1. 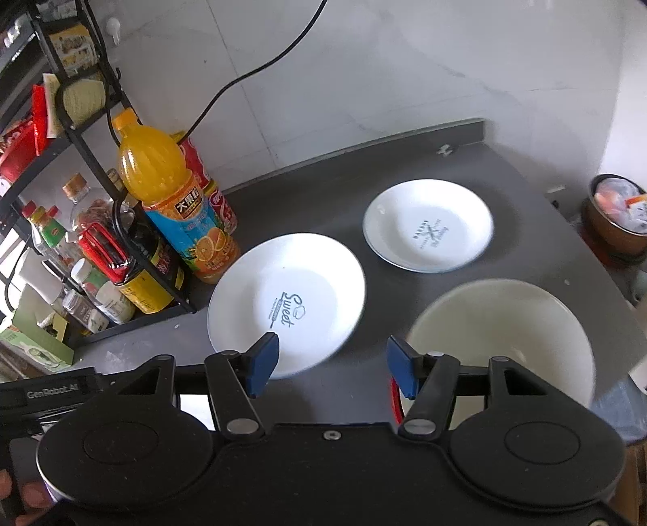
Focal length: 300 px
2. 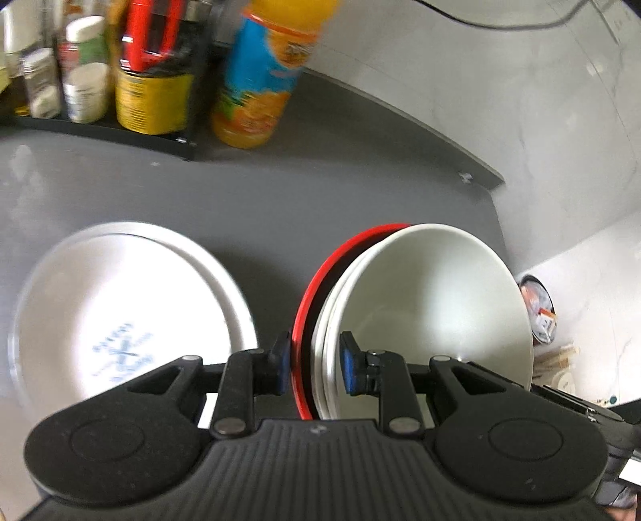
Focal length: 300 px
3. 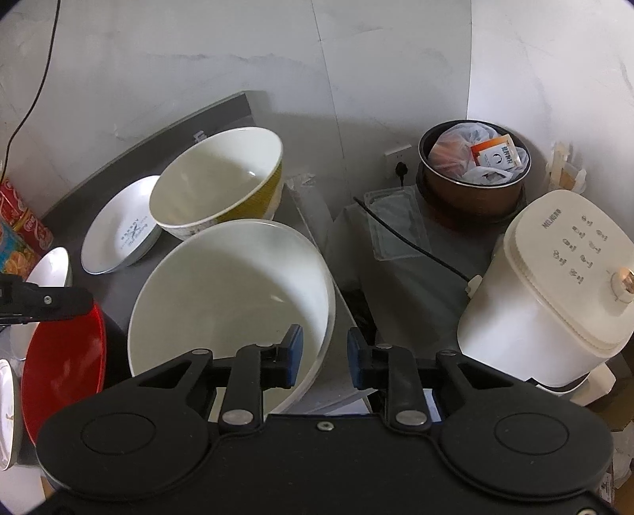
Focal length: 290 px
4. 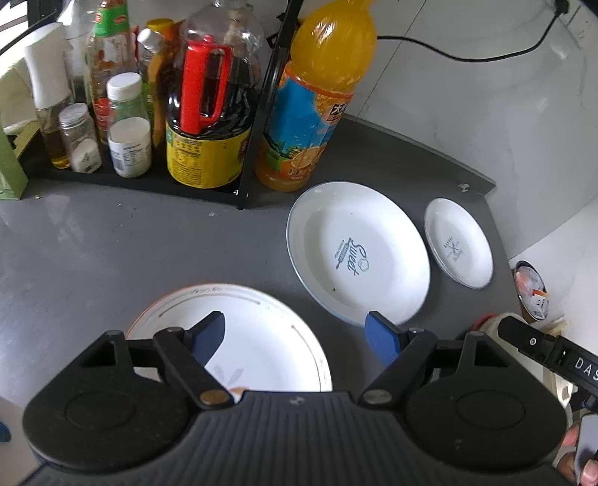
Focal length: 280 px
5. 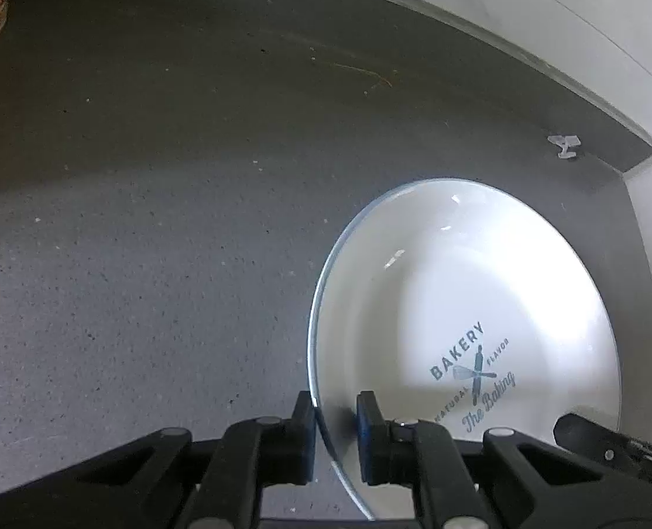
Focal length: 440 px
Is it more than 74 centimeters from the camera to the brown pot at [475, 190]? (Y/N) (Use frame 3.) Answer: N.
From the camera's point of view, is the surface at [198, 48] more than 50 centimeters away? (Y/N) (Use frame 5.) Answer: N.
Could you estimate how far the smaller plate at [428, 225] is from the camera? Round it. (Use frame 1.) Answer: Looks like 42 centimeters.
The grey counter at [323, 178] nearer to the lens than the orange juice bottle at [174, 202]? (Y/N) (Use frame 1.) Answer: N.
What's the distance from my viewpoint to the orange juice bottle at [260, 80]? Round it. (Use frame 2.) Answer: About 25 centimeters from the camera.
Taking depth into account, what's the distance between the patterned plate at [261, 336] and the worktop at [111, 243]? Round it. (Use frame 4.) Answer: I get 21 centimeters.
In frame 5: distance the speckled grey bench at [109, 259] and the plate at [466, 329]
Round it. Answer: 17 centimeters
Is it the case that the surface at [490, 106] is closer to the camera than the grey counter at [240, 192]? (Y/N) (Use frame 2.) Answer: N.
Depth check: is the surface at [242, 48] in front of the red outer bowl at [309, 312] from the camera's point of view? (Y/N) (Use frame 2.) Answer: N.
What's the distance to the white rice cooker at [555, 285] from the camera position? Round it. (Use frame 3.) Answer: 22 centimeters.
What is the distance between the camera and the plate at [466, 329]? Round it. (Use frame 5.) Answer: Its depth is about 20 centimeters.
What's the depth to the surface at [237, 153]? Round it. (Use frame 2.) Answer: I'd estimate 34 centimeters.
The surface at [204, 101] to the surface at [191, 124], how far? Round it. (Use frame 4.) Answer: Around 3 centimeters.
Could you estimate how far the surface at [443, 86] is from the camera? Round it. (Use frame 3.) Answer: That's 60 centimeters.
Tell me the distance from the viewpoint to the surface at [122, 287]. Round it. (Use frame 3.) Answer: Roughly 32 centimeters from the viewpoint.
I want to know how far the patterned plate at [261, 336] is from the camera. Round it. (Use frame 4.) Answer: It's 27 centimeters away.
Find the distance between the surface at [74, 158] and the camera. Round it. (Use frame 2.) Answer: 25 centimeters from the camera.
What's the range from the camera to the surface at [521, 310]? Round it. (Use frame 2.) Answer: Approximately 17 centimeters.
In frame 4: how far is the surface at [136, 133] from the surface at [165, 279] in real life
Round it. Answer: Somewhere around 18 centimeters.
